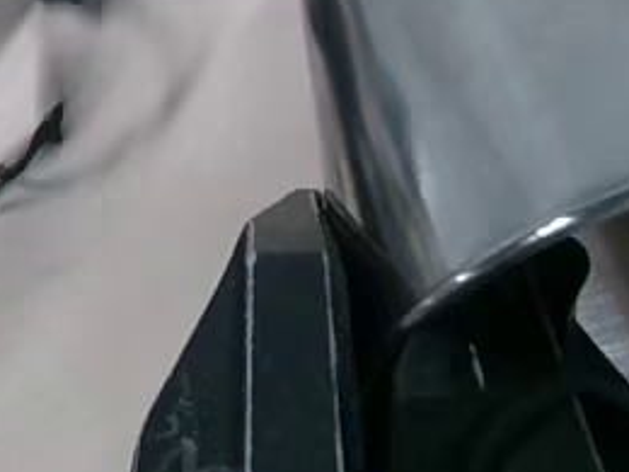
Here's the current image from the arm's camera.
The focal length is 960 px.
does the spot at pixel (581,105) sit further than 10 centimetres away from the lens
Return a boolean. false
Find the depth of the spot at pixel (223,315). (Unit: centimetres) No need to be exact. 7 centimetres, roughly.
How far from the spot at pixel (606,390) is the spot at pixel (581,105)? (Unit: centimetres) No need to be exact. Best guess: 2 centimetres.
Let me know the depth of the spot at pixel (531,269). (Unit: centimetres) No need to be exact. That's 7 centimetres.
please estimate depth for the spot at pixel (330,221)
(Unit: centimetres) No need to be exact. 9 centimetres.
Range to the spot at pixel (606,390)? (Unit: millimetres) 66 millimetres from the camera.
